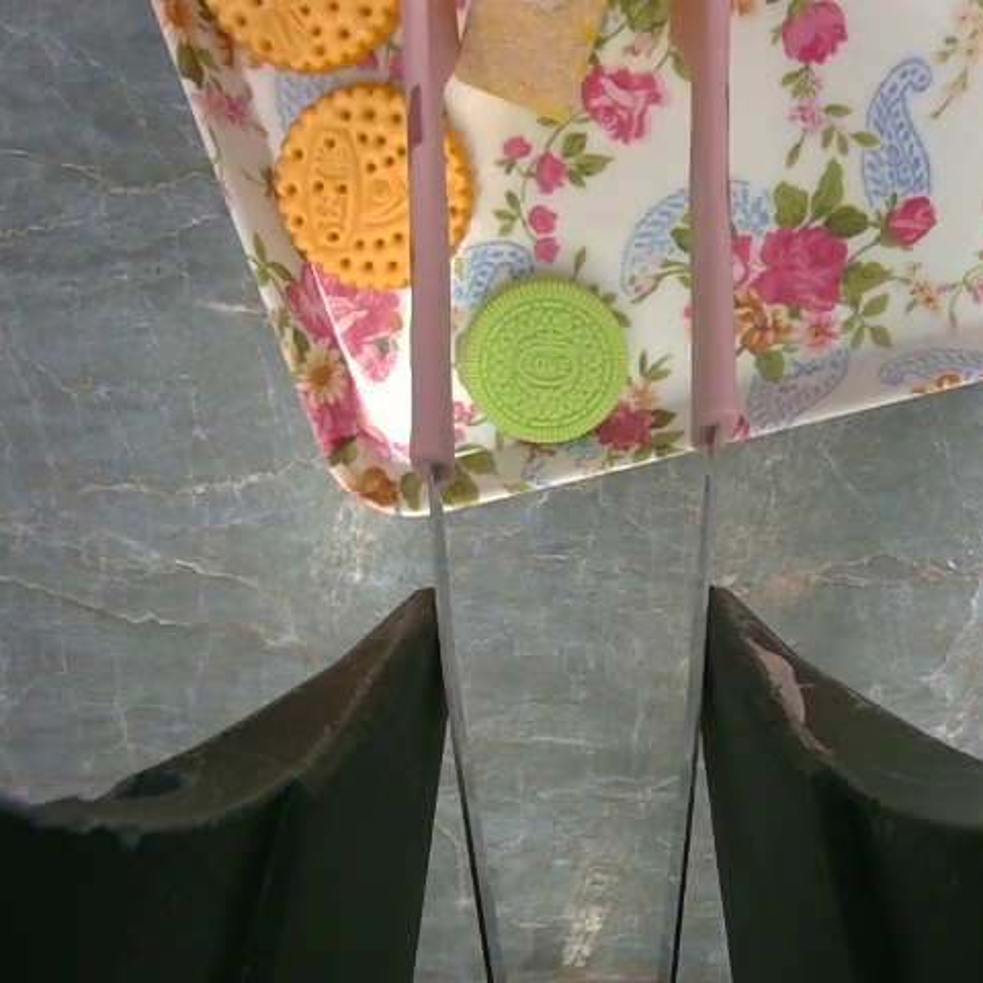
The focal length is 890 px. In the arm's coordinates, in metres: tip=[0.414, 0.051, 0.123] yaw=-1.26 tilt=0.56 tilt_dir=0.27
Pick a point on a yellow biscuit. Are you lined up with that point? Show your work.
Yellow biscuit: pixel (343, 154)
Where the gripper would land: (564, 446)
Gap right in the image ≈ -0.051 m
Gap up in the image ≈ 0.075 m
Image right, in the arm's axes = (cos(yaw), sin(yaw)) = (cos(-1.26), sin(-1.26)) = (0.306, -0.952)
Image up, in the arm's axes = (-sin(yaw), cos(yaw)) = (0.952, 0.306)
Move = gap right × image right + gap up × image up = -0.051 × (0.306, -0.952) + 0.075 × (0.952, 0.306) = (0.056, 0.072) m
Goal = tip + move = (0.414, 0.051) + (0.056, 0.072) = (0.470, 0.123) m
Length of the move = √(0.056² + 0.072²) = 0.091 m
Lined up (within 0.02 m)? 0.091 ≥ 0.02, so no
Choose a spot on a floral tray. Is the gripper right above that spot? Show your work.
Floral tray: pixel (922, 111)
Where the gripper would land: (564, 446)
Gap right in the image ≈ 0.092 m
Gap up in the image ≈ 0.085 m
Image right, in the arm's axes = (cos(yaw), sin(yaw)) = (cos(-1.26), sin(-1.26)) = (0.306, -0.952)
Image up, in the arm's axes = (-sin(yaw), cos(yaw)) = (0.952, 0.306)
Move = gap right × image right + gap up × image up = 0.092 × (0.306, -0.952) + 0.085 × (0.952, 0.306) = (0.109, -0.062) m
Goal = tip + move = (0.414, 0.051) + (0.109, -0.062) = (0.523, -0.011) m
Length of the move = √(0.109² + (-0.062)²) = 0.125 m
Lined up (within 0.02 m)? 0.125 ≥ 0.02, so no
